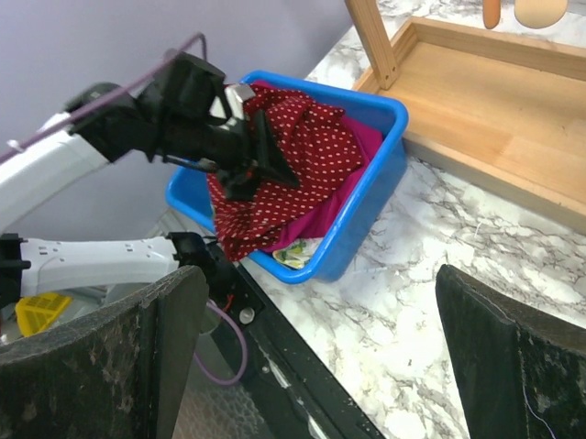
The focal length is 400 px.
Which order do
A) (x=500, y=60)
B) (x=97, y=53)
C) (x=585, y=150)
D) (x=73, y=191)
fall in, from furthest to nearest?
1. (x=73, y=191)
2. (x=97, y=53)
3. (x=500, y=60)
4. (x=585, y=150)

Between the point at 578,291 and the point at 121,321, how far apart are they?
21.20 inches

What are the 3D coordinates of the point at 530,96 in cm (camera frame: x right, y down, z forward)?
(37.5, -19.5, 59.1)

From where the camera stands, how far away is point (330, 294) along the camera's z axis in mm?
640

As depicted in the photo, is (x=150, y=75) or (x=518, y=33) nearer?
(x=150, y=75)

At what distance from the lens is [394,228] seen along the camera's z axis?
62.9 cm

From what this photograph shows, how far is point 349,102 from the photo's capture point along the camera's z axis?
635 mm

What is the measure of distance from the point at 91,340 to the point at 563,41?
78.5cm

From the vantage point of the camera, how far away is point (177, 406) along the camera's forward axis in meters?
0.13

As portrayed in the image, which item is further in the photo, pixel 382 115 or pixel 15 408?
pixel 382 115

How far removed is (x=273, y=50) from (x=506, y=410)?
35.40 inches

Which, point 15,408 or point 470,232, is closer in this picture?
point 15,408

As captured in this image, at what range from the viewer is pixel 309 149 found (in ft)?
1.92

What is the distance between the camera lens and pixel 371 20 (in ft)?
2.13

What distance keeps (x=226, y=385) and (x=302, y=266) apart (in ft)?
0.85

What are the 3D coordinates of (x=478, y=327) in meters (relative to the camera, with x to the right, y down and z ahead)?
(0.049, 0.028, 0.100)

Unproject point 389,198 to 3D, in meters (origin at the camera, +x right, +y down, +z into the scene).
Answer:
(0.162, -0.035, 0.655)

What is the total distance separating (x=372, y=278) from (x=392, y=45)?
43.9cm

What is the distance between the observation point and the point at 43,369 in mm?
71

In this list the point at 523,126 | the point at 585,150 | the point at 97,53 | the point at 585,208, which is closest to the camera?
the point at 585,208

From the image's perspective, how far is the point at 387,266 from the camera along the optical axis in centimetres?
60.8

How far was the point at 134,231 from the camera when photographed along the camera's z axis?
0.94m

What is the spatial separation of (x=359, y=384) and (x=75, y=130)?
47.6 cm
